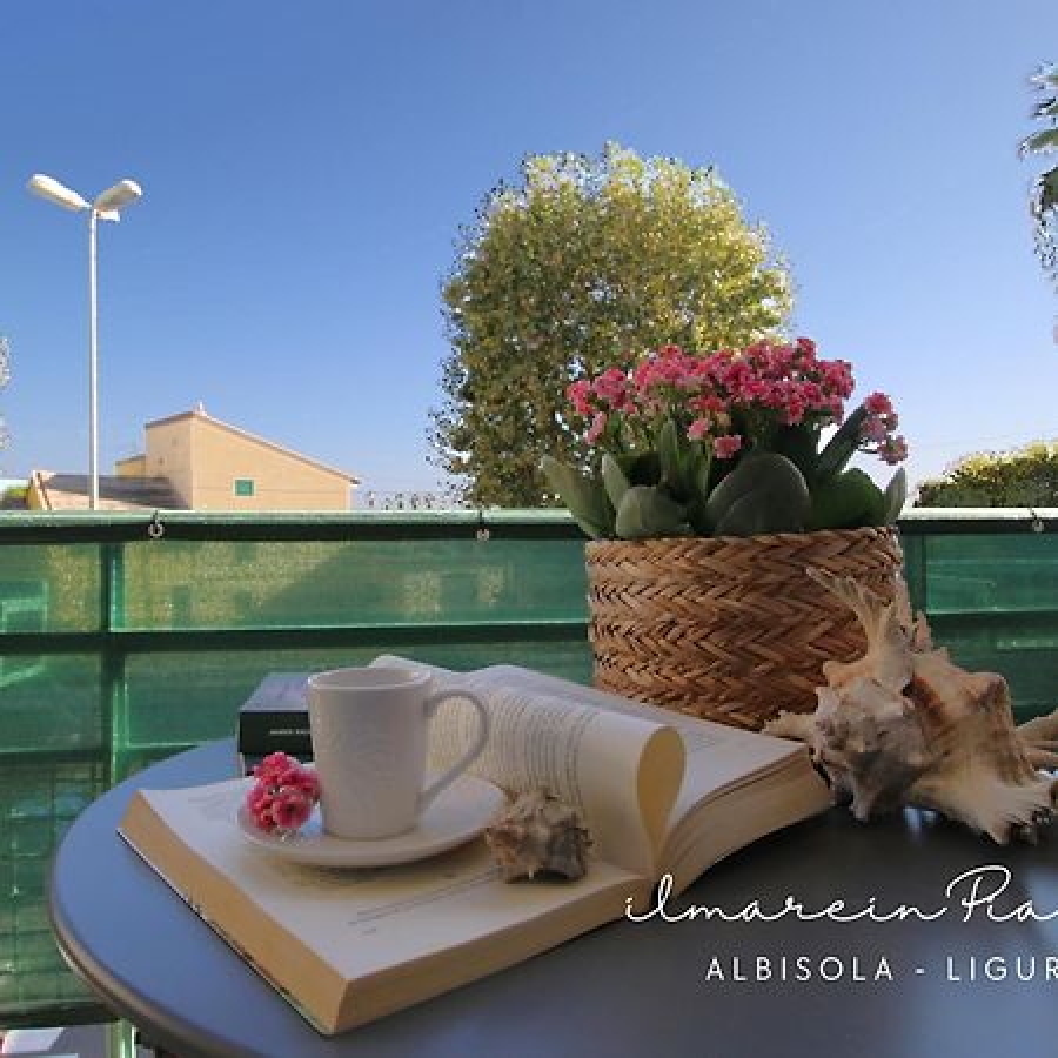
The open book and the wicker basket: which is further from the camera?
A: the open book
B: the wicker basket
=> B: the wicker basket
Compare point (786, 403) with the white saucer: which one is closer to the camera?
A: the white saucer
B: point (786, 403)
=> A: the white saucer
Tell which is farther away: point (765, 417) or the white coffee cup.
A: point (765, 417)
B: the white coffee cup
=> A: point (765, 417)
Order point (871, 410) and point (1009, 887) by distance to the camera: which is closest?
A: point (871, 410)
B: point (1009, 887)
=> B: point (1009, 887)
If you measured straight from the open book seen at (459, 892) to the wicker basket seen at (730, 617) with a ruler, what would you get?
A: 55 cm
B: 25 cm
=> B: 25 cm
